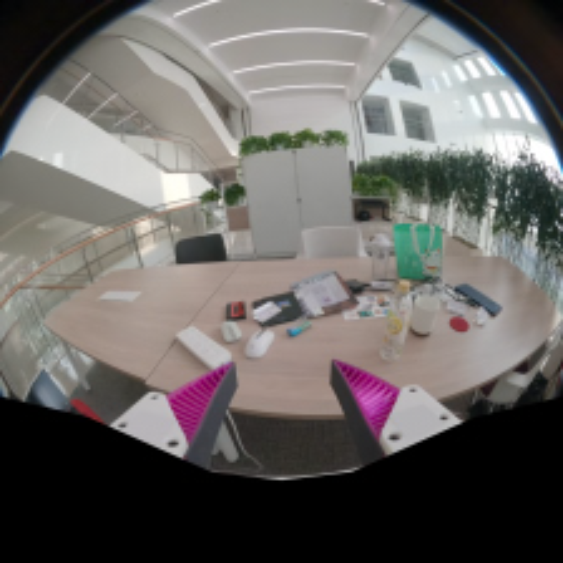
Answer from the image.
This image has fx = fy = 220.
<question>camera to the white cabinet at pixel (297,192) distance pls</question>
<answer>It's roughly 3.1 metres from the lens.</answer>
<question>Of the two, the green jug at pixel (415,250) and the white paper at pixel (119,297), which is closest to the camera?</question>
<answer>The green jug is closer.</answer>
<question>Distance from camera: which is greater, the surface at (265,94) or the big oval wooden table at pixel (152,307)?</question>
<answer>The surface at (265,94) is farther.</answer>
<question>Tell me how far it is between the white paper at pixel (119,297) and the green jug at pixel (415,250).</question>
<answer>Approximately 1.7 metres.</answer>
